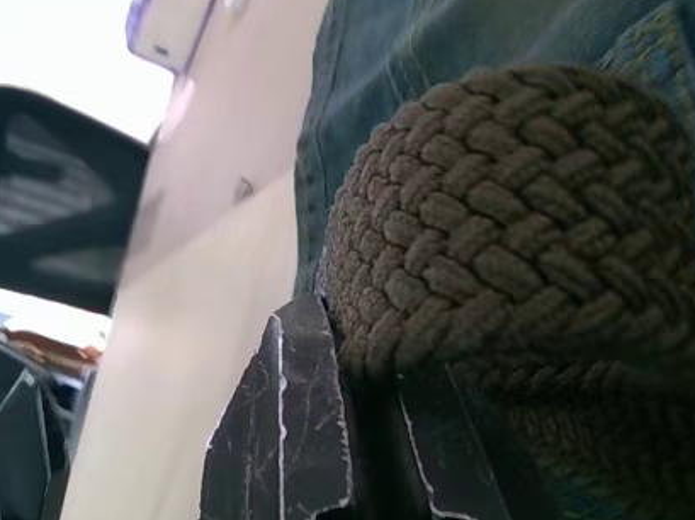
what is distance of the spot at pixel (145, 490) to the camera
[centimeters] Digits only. 38.5
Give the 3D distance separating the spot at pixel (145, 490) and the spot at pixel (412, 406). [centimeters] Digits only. 36.2
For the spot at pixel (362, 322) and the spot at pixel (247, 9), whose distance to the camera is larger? spot at pixel (247, 9)
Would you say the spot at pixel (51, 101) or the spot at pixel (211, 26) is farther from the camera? spot at pixel (51, 101)
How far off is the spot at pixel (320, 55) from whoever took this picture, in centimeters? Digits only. 31.7
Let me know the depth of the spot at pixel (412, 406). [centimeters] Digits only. 6.7
